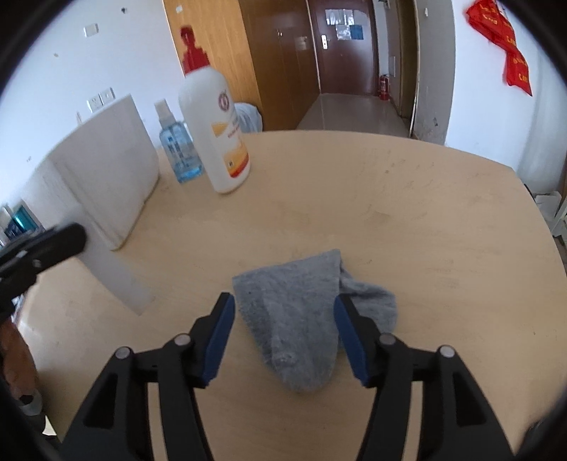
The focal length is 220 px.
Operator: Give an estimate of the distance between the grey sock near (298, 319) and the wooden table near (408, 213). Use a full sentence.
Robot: From the grey sock near (298, 319) to the wooden table near (408, 213) it is 149 mm.
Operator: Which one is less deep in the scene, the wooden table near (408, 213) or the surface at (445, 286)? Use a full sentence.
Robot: Of the wooden table near (408, 213) and the surface at (445, 286), the shallower in depth is the surface at (445, 286).
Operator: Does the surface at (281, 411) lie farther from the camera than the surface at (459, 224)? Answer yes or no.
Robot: no
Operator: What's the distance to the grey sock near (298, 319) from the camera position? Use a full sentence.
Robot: The grey sock near (298, 319) is at a depth of 131 mm.
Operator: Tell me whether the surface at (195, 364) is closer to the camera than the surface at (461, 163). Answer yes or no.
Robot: yes
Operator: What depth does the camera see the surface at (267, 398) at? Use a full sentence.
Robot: From the lens, the surface at (267, 398) is about 111 mm away.
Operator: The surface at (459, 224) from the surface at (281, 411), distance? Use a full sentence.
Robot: The distance separating the surface at (459, 224) and the surface at (281, 411) is roughly 229 mm.
